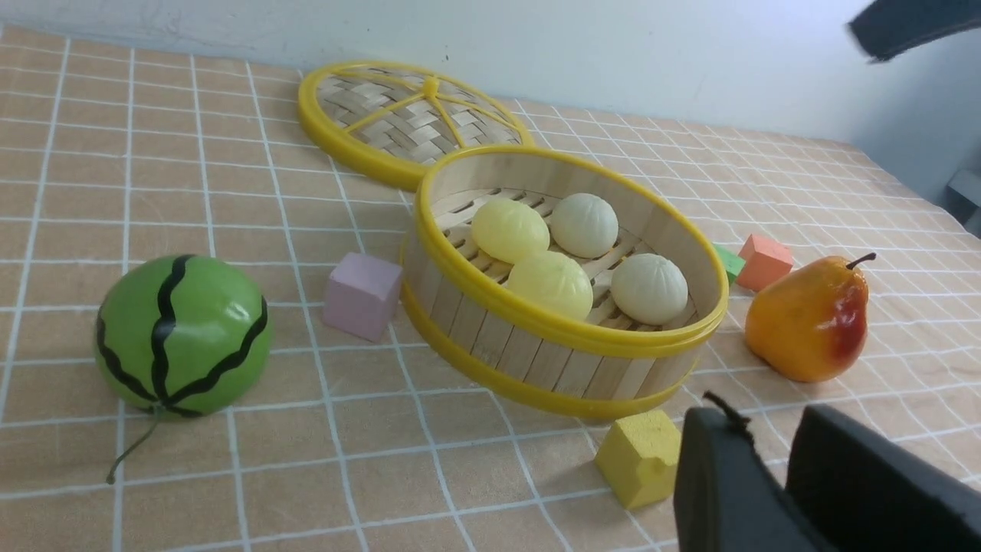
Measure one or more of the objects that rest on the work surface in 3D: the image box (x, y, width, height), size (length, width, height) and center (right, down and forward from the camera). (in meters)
- green striped watermelon: [95, 255, 178, 166], [0.069, 0.049, 0.073], [-0.139, 0.037, 0.317] m

